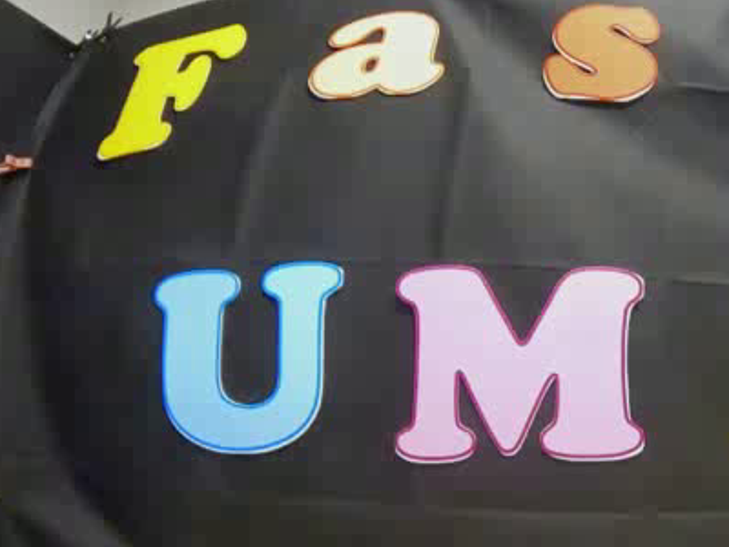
camera proximity point <657, 288> vs point <349, 132> = point <657, 288>
camera proximity point <585, 347> vs point <480, 50> = point <585, 347>
camera proximity point <605, 340> vs point <263, 234> = point <605, 340>
camera depth of point <359, 270> = 87.6 centimetres
